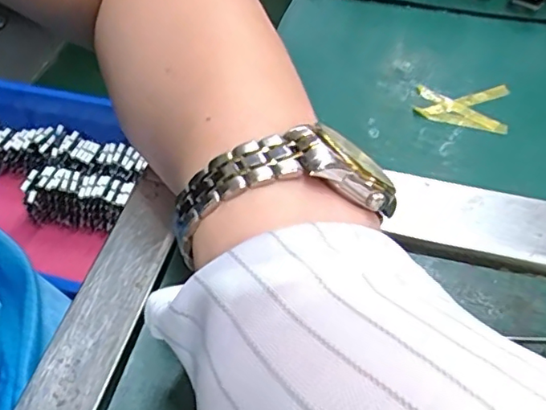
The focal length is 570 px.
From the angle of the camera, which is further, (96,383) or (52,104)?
(52,104)

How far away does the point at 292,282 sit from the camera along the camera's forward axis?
12.1 centimetres

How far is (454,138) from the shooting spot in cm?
24.6

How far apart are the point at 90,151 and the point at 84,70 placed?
0.501m

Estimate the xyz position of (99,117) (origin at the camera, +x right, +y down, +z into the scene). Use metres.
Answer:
(-0.362, -0.180, 1.168)

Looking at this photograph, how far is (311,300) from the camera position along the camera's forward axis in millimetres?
117

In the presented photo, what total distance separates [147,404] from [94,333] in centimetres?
3.0

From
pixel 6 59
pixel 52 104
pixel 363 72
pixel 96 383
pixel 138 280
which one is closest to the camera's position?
pixel 96 383

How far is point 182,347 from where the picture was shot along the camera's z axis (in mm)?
139

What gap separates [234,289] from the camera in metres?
0.125

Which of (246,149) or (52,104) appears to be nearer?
(246,149)

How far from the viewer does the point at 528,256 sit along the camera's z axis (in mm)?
206

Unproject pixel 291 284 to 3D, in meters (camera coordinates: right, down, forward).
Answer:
(0.004, 0.017, 0.120)

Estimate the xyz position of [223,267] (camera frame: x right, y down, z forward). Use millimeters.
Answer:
(-12, 14, 129)

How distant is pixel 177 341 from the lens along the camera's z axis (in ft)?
0.456

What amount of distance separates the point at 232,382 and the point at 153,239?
106mm

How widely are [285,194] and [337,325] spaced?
4.4 centimetres

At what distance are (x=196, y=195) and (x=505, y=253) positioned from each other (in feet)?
0.396

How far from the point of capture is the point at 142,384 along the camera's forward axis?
0.590 feet

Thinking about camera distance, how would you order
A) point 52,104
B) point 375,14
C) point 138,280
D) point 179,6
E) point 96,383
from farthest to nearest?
point 52,104 > point 375,14 > point 179,6 > point 138,280 > point 96,383

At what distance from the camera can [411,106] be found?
0.848ft

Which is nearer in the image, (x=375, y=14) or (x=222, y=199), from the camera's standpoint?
(x=222, y=199)
